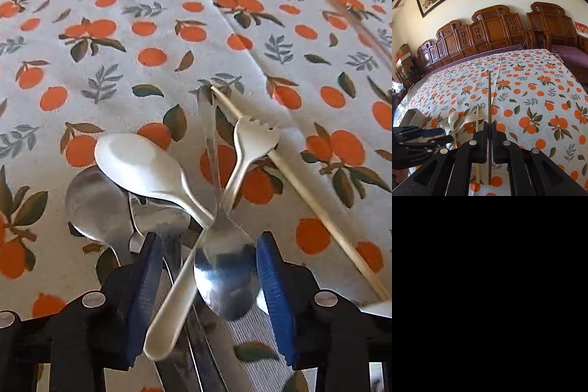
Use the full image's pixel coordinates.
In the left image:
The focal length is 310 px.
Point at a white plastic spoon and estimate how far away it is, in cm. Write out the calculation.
Pixel: (141, 166)
Edge pixels: (144, 197), (168, 154)
Apparent span = sqrt((168 - 144)**2 + (197 - 154)**2) = 49 px
Physical span ~ 2.4 cm
Depth = focal length * physical span / apparent span = 310 * 2.4 / 49 = 15.2 cm
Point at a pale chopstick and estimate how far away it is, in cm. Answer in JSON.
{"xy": [292, 181], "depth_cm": 17.0}
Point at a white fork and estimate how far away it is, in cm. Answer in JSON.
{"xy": [252, 143], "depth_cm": 15.6}
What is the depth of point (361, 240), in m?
0.158
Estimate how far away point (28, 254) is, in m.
0.136
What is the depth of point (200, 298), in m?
0.136
